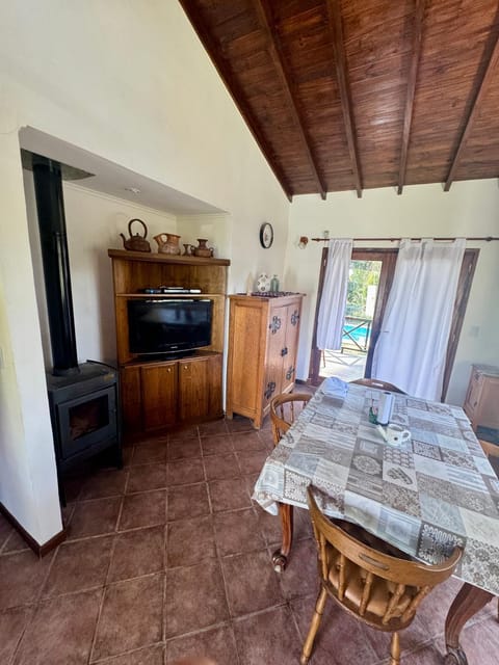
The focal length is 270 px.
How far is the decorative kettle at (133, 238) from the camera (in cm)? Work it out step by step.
Endpoints: (135, 218), (135, 251)
Actual size ≈ 28.7 cm
Apparent size = 251 - 218 = 33 px
Depth = focal length × actual size / apparent size = 270 × 28.7 / 33 = 234.8 cm
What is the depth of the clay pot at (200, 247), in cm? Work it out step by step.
Endpoints: (190, 248), (213, 248)
Actual size ≈ 22.3 cm
Apparent size = 213 - 190 = 23 px
Depth = focal length × actual size / apparent size = 270 × 22.3 / 23 = 261.8 cm
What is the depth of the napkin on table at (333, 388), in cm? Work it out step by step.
Endpoints: (322, 387), (348, 387)
Actual size ≈ 21.3 cm
Apparent size = 348 - 322 = 26 px
Depth = focal length × actual size / apparent size = 270 × 21.3 / 26 = 221.2 cm
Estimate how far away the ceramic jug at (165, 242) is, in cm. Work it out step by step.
Endpoints: (153, 239), (180, 239)
Actual size ≈ 24.7 cm
Apparent size = 180 - 153 = 27 px
Depth = focal length × actual size / apparent size = 270 × 24.7 / 27 = 247.0 cm
